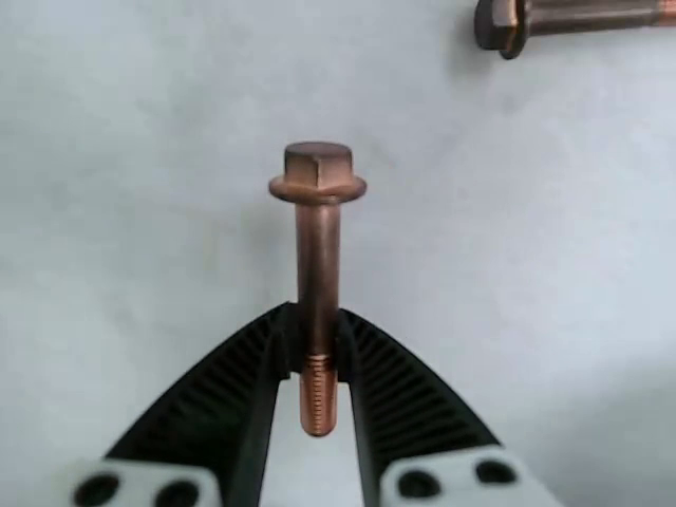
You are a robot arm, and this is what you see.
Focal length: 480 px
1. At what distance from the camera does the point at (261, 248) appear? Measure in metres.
0.175 metres.
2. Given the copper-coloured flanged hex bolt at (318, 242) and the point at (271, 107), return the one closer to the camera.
The copper-coloured flanged hex bolt at (318, 242).
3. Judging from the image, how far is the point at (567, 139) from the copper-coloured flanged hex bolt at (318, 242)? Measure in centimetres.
9.7 centimetres.
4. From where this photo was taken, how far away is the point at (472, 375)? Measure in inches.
7.8 inches.
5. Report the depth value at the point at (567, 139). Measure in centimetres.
15.8 centimetres.
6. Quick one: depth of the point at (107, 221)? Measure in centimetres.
17.1 centimetres.
